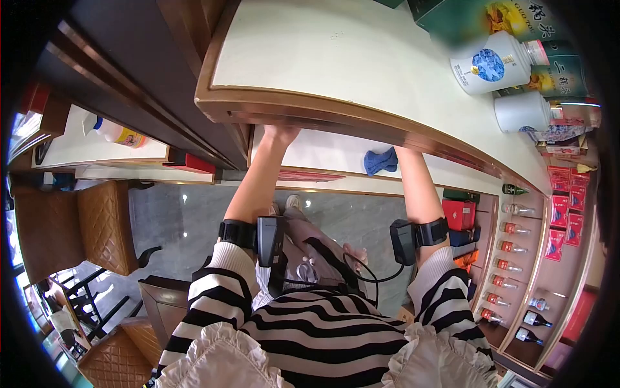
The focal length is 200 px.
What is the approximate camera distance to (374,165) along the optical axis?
0.54m

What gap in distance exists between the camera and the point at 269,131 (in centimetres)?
33.4

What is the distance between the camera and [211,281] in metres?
0.20

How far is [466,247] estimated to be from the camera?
113.1 centimetres

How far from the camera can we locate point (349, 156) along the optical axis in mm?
554

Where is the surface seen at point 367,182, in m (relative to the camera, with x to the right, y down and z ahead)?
(0.337, -0.084, 1.115)

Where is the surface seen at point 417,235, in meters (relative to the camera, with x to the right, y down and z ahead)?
(0.158, 0.056, 0.258)

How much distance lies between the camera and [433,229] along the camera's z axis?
0.24m

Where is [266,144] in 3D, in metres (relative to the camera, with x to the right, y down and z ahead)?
(-0.075, -0.090, 0.327)

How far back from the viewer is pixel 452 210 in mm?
1205

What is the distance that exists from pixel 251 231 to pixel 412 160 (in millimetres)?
249

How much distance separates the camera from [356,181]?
108.6cm

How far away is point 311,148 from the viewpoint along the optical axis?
20.98 inches

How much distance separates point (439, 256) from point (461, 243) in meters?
1.28
